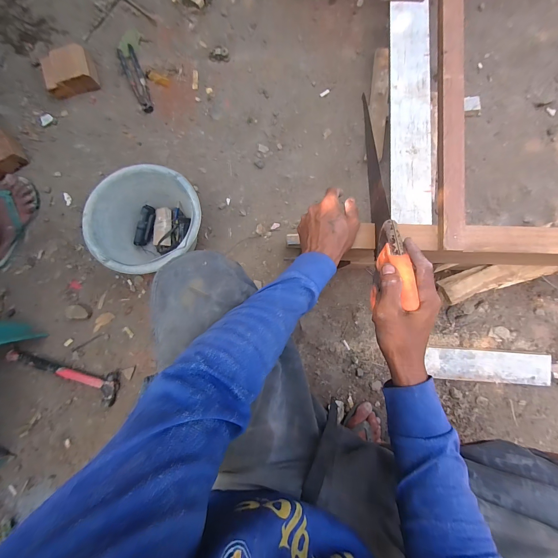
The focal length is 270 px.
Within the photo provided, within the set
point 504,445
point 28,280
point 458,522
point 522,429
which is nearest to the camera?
point 458,522

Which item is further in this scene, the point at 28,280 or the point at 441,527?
the point at 28,280

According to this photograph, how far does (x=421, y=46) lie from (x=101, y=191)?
2.561 feet

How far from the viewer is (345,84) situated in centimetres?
74.2

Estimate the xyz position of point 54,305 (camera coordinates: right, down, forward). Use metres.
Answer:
(-0.622, 0.073, 0.736)

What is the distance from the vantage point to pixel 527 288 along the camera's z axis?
702mm

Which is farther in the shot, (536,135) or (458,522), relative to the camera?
(536,135)

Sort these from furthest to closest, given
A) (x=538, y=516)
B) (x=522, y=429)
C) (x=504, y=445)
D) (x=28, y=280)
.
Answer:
(x=28, y=280) > (x=522, y=429) > (x=504, y=445) > (x=538, y=516)

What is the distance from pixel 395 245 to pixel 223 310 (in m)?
0.248

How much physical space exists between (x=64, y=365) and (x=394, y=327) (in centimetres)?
84.6

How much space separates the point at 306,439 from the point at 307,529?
0.567ft

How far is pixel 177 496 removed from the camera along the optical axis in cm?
16.6

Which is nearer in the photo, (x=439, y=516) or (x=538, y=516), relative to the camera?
(x=439, y=516)

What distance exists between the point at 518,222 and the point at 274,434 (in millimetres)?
809

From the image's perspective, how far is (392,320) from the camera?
323mm

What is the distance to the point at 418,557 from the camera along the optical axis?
0.943 feet

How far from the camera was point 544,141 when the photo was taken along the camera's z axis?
714mm

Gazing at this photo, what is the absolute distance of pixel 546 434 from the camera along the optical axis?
26.59 inches

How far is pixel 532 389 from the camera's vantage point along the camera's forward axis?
68.4 centimetres

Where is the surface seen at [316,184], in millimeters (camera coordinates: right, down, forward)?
(106, -265, 741)

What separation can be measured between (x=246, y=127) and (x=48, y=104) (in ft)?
1.885

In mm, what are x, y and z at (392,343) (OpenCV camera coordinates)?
(140, 80, 329)

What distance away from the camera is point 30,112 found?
2.470ft
